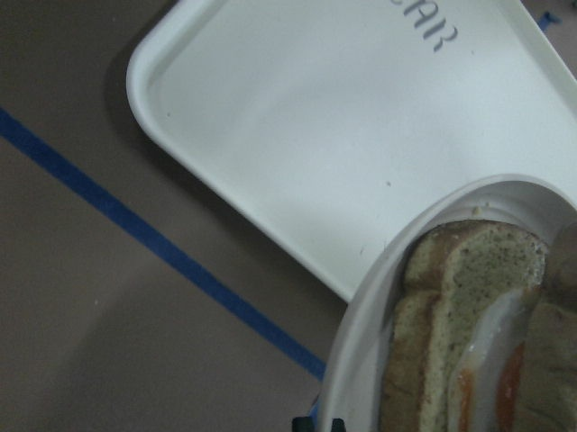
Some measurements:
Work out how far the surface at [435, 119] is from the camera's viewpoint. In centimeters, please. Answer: 29 cm
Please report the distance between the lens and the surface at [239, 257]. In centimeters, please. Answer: 23 cm
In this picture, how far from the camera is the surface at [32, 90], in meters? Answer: 0.20 m
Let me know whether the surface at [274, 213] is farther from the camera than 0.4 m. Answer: No
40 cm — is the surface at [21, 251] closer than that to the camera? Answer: Yes
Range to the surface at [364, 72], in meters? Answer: 0.27 m
